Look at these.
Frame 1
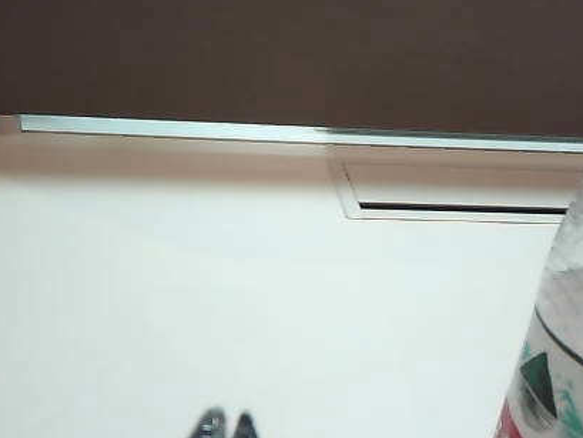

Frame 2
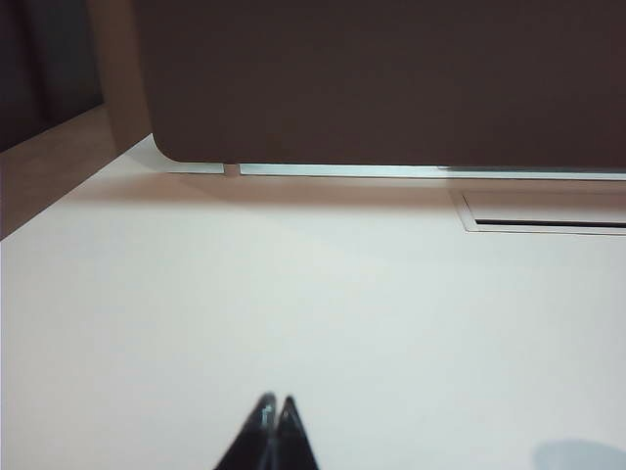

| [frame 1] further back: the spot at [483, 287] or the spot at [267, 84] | the spot at [267, 84] |
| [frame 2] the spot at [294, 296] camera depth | 388 millimetres |
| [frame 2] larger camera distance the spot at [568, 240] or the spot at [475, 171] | the spot at [475, 171] |
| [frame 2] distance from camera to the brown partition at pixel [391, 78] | 542 millimetres |
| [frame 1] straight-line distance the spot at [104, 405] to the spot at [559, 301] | 228 millimetres |
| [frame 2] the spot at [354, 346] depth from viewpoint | 332 millimetres |
